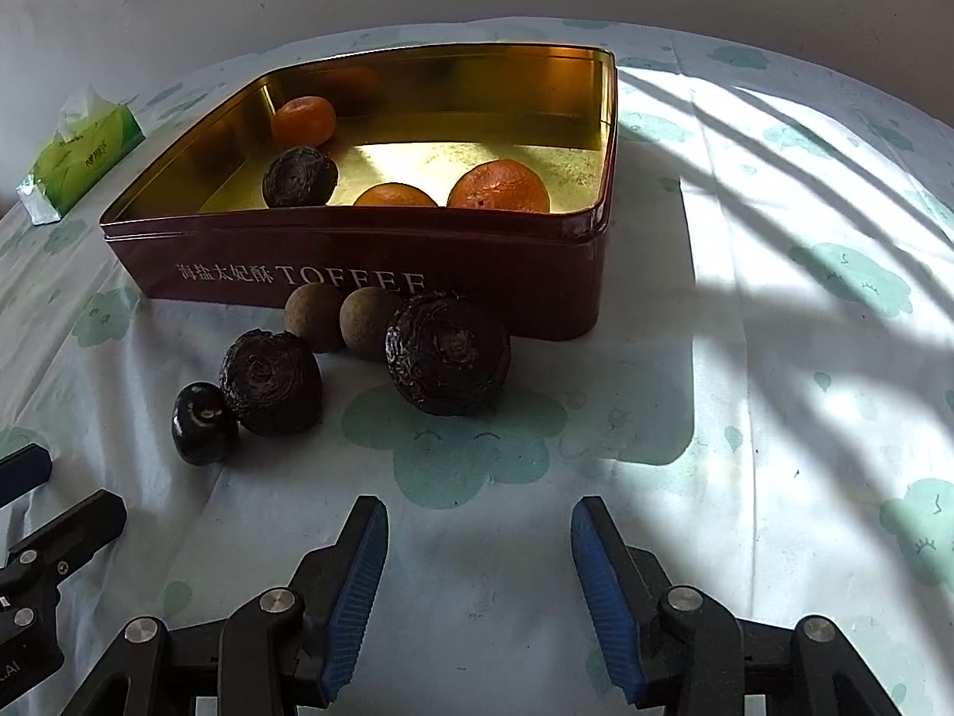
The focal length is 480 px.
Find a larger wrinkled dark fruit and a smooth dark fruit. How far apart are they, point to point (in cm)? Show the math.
Larger wrinkled dark fruit: pixel (447, 351), depth ≈ 13.6 cm
Smooth dark fruit: pixel (205, 424), depth ≈ 13.5 cm
Difference in the image plane ≈ 8.1 cm
Depth difference = 13.6 − 13.5 = 0.1 cm
Distance = √(difference in the image plane² + depth difference²) = √(8.1² + 0.1²) = 8.1 cm
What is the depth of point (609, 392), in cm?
14.7
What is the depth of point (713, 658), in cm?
5.9
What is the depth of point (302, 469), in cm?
14.3
